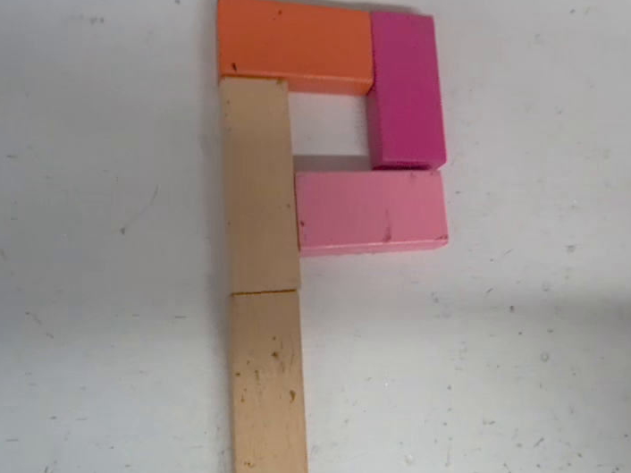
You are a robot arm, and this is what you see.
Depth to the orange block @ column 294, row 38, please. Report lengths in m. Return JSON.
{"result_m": 0.232}
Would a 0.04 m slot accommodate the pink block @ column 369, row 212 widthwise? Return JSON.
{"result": true}
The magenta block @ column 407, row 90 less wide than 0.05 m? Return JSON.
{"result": true}
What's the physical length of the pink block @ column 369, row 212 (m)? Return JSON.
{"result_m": 0.059}
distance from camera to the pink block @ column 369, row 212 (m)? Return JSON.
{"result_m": 0.232}
